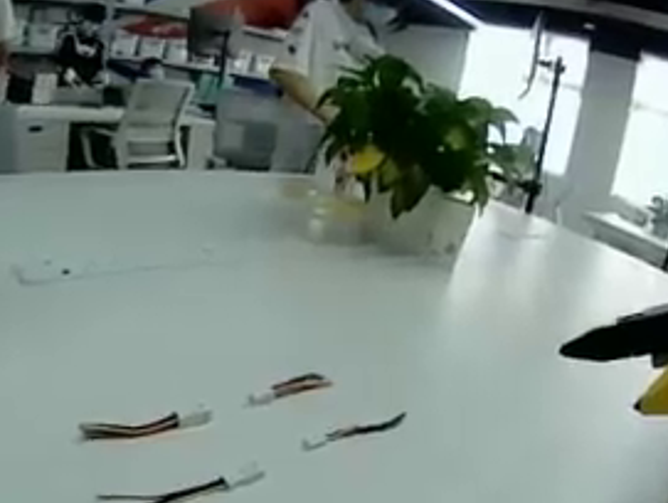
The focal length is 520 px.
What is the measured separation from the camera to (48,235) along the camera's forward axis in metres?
0.628

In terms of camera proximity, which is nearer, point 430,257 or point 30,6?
point 430,257

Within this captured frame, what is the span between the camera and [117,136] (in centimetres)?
323.4

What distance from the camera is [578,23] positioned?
512.1 cm

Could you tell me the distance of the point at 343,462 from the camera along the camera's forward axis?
0.325 m

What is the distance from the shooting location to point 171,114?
3.542 metres

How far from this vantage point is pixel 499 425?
408mm

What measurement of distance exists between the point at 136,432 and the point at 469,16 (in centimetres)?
658.1

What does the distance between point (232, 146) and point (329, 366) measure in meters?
2.581

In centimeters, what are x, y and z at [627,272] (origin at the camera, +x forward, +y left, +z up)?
(132.6, -84.2, -3.6)

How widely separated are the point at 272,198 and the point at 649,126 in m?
5.059

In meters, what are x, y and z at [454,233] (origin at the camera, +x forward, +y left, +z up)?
(0.847, -0.199, 0.033)

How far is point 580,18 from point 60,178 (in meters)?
5.918

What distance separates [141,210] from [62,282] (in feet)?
1.158

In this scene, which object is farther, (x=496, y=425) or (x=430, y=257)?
(x=430, y=257)

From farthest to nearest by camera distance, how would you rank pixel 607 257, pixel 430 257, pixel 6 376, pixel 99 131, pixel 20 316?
pixel 99 131 > pixel 607 257 > pixel 430 257 > pixel 20 316 > pixel 6 376

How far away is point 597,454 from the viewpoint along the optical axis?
0.389 metres

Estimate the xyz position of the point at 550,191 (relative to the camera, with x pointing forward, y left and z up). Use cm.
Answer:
(544.7, -241.5, 71.5)

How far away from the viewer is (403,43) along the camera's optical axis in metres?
6.668

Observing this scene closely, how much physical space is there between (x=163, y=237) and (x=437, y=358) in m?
0.412

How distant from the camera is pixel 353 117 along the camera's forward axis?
0.875 meters

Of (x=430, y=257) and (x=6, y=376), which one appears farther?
(x=430, y=257)

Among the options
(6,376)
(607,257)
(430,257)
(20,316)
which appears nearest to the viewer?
(6,376)
